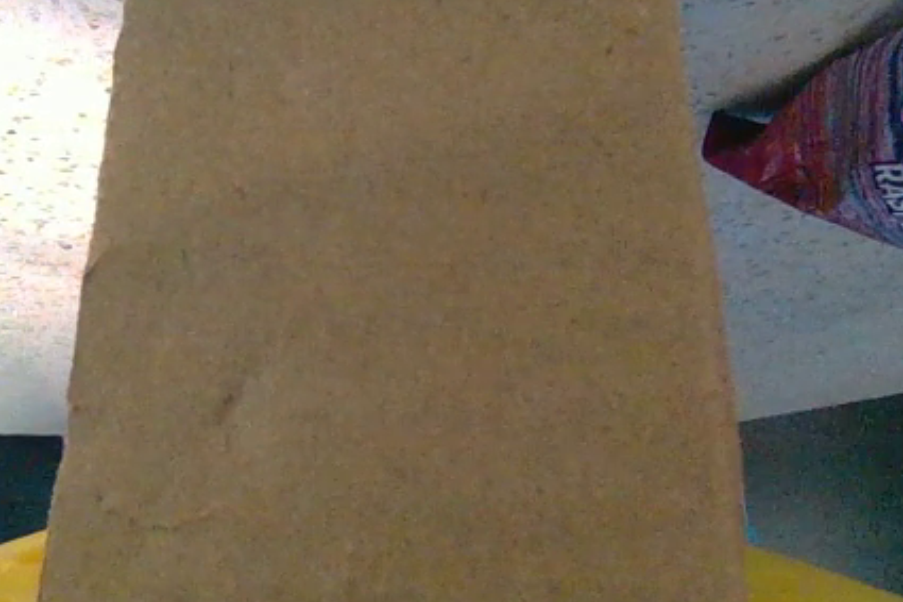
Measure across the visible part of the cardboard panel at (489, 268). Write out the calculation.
Actual size ~ 5.1 cm
Edge pixels: (88, 268), (714, 268)
Size in the image = 714 - 88 = 626 px
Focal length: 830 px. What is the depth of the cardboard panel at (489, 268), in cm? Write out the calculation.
Distance from the camera = focal length * actual size / size in the image = 830 * 5.1 / 626 = 6.8 cm
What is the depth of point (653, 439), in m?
0.060
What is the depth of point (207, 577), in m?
0.062
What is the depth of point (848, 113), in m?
0.137
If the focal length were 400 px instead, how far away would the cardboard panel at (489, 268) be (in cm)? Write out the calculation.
Distance from the camera = focal length * actual size / size in the image = 400 * 5.1 / 626 = 3.3 cm
